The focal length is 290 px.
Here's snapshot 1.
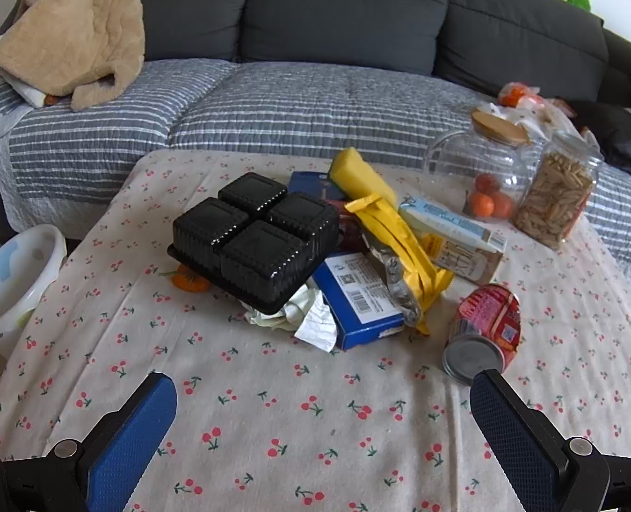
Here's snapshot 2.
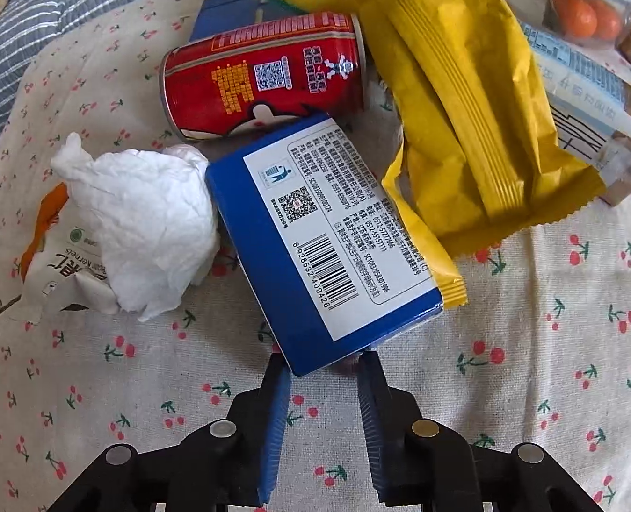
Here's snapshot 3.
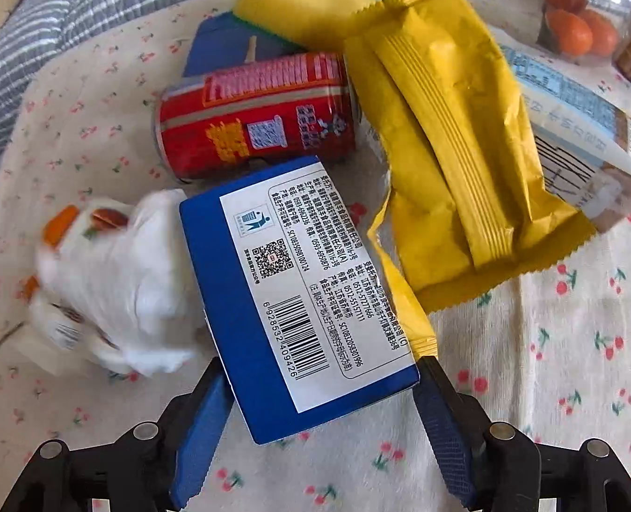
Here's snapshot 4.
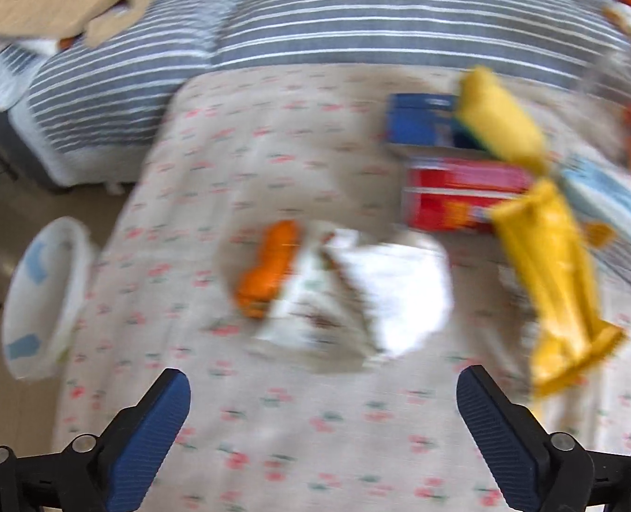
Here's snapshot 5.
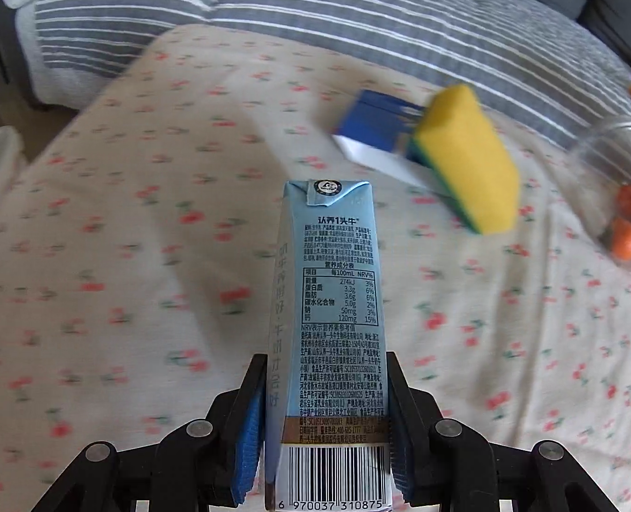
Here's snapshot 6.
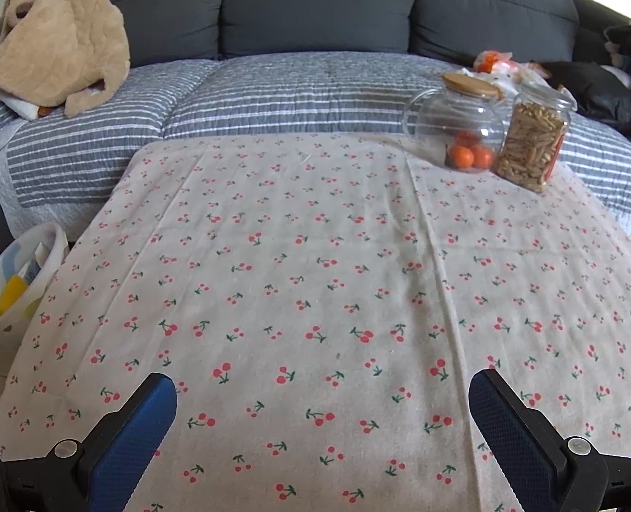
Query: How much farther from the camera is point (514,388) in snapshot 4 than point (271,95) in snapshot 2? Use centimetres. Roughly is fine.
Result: 5
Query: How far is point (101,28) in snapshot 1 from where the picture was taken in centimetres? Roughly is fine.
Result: 56
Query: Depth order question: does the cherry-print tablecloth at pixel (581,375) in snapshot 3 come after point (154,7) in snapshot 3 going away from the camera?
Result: nope
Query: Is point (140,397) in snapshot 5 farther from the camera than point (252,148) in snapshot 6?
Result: nope
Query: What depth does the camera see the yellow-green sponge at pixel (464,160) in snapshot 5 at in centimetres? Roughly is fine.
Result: 17
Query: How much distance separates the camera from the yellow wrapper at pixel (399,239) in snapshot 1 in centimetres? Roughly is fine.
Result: 30
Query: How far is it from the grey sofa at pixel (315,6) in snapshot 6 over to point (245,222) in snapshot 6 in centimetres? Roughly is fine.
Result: 83
